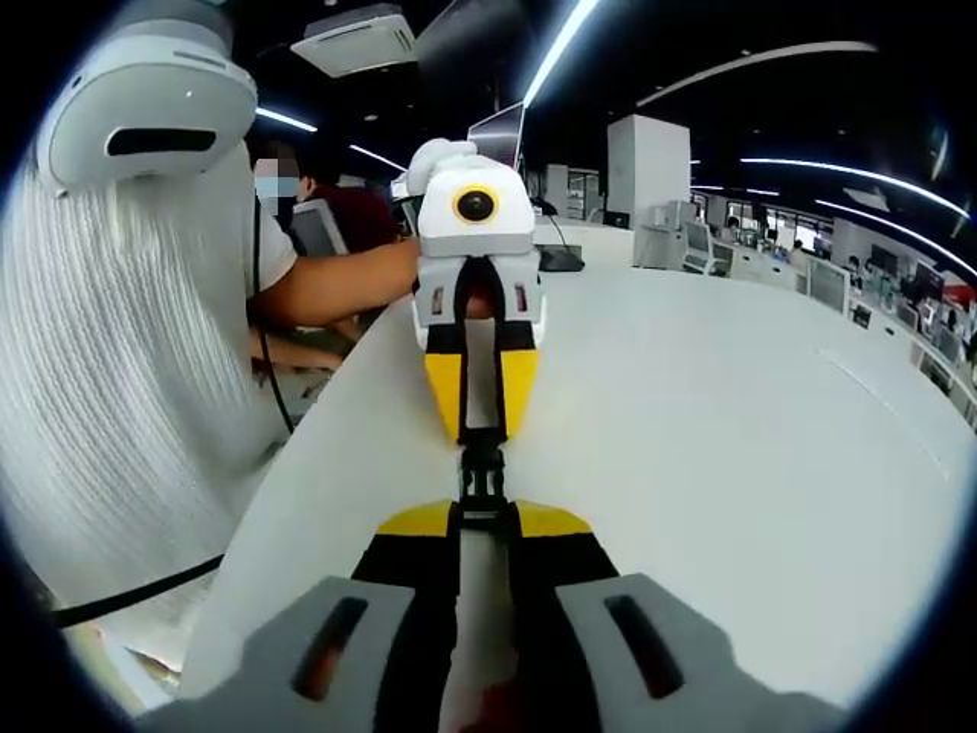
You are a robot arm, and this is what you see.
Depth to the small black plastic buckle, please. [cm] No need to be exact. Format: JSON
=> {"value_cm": 13}
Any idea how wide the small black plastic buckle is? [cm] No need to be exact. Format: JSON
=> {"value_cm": 2}
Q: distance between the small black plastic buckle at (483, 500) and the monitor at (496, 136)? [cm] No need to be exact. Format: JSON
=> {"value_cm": 95}
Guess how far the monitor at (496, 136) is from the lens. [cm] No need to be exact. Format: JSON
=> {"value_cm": 75}
